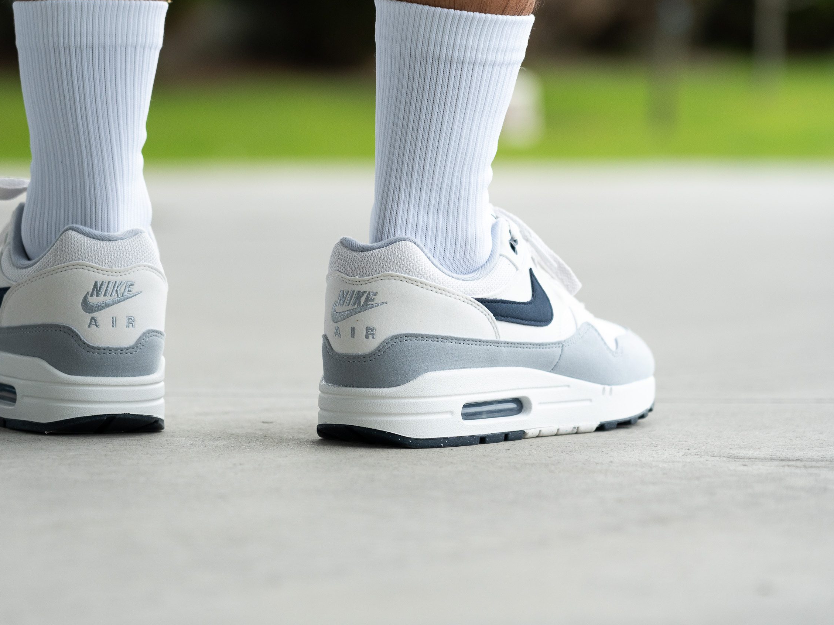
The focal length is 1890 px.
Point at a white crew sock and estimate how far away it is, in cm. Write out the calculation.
Position in the image: (441, 124)
Edges: (434, 256), (447, 11)
Span in the image = √((447 − 434)² + (256 − 11)²) = 245 px
Physical span ≈ 13.2 cm
Depth = focal length × physical span ÷ span in the image = 1890 × 13.2 ÷ 245 = 101.8 cm
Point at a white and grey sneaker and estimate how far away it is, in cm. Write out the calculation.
Position in the image: (471, 348)
Edges: (324, 335), (650, 365)
Span in the image = √((650 − 324)² + (365 − 335)²) = 327 px
Physical span ≈ 17.4 cm
Depth = focal length × physical span ÷ span in the image = 1890 × 17.4 ÷ 327 = 100.6 cm
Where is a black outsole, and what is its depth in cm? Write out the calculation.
Position in the image: (441, 442)
Edges: (321, 436), (650, 409)
Span in the image = √((650 − 321)² + (436 − 409)²) = 330 px
Physical span ≈ 17.3 cm
Depth = focal length × physical span ÷ span in the image = 1890 × 17.3 ÷ 330 = 99.1 cm
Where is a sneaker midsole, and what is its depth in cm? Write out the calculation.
Position in the image: (478, 392)
Edges: (319, 406), (651, 399)
Span in the image = √((651 − 319)² + (406 − 399)²) = 332 px
Physical span ≈ 17.7 cm
Depth = focal length × physical span ÷ span in the image = 1890 × 17.7 ÷ 332 = 100.8 cm
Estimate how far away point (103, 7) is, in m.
1.043
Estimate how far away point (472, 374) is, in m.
0.998
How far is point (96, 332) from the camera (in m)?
1.003
